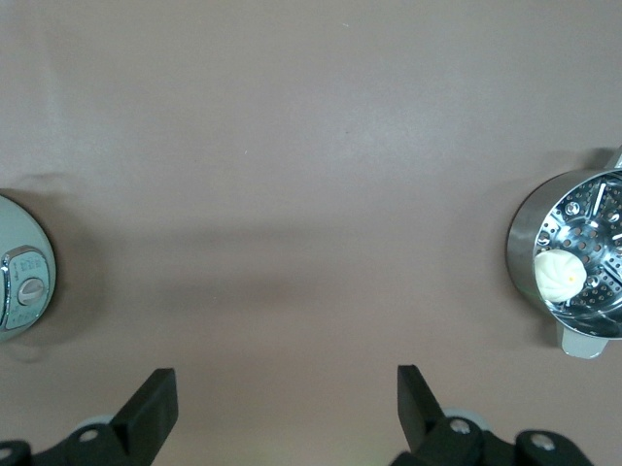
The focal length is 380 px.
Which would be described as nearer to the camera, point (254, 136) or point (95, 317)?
point (254, 136)

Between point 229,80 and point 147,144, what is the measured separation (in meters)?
0.162

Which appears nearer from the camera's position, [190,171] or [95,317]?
[190,171]

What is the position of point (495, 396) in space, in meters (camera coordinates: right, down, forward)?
(0.305, 0.272, 0.625)

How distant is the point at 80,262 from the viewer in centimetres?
61.4

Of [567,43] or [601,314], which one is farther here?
[601,314]

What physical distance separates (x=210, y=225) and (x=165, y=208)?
0.249 ft

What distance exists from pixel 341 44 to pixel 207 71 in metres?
0.202

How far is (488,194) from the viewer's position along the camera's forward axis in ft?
1.874

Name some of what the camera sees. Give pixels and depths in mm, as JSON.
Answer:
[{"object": "pale round appliance", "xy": [20, 282], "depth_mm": 517}]

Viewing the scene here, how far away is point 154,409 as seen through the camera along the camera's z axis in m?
0.127

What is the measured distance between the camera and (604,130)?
0.549 m

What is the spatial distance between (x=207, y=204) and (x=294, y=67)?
9.69 inches

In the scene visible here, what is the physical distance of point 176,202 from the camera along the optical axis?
592 mm

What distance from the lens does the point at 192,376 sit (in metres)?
0.639

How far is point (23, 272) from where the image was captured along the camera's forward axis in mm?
522

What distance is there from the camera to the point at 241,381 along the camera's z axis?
2.090 feet

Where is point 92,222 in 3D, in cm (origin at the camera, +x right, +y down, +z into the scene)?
(-35.6, -1.9, 60.2)
